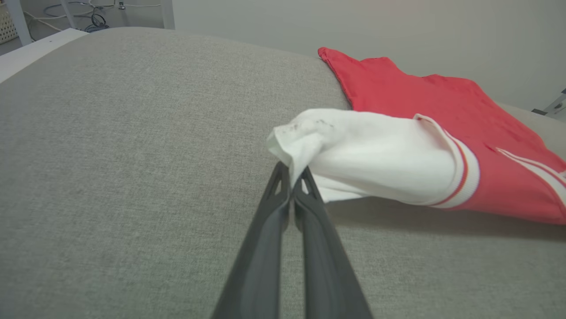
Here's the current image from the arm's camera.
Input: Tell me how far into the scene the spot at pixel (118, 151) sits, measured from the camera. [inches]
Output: 6.4 in.
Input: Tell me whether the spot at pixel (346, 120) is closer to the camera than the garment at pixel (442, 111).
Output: Yes.
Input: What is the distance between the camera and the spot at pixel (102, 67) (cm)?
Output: 23.2 cm.
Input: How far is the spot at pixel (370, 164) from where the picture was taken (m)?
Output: 0.108 m.
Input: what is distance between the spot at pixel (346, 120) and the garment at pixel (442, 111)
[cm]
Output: 27.9 cm.
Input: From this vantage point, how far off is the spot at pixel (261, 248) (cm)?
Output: 6.0 cm.
